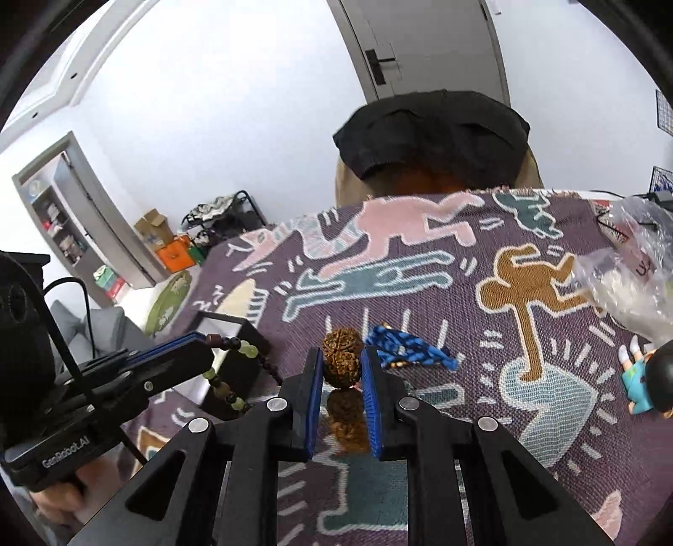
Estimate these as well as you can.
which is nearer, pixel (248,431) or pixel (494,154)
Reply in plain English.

Measured from the camera, the closer of pixel (248,431) and pixel (494,154) is pixel (248,431).

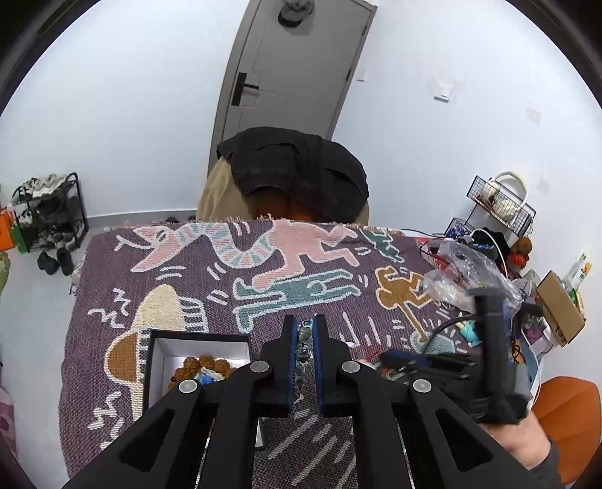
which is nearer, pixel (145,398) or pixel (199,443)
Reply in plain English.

Measured from the camera, the closer of pixel (145,398) and pixel (199,443) is pixel (199,443).

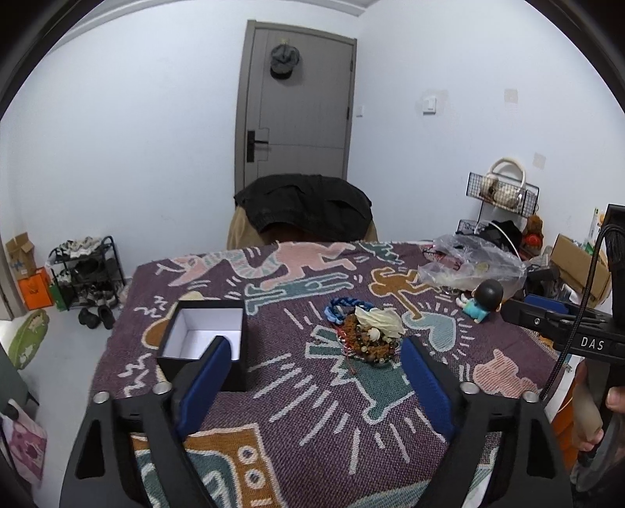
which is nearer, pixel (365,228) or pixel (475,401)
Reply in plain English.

Measured from the camera, the closer of pixel (365,228) and pixel (475,401) is pixel (475,401).

